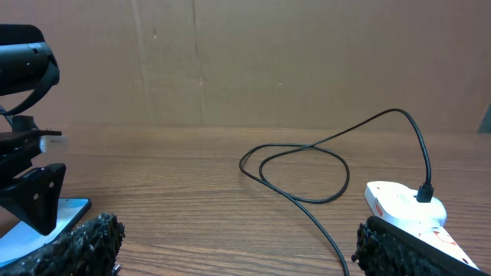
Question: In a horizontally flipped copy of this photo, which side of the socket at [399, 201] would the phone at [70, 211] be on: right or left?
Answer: right

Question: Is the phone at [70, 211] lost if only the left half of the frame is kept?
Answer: no

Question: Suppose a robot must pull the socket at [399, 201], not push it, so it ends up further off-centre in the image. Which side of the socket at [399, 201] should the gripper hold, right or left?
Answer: right

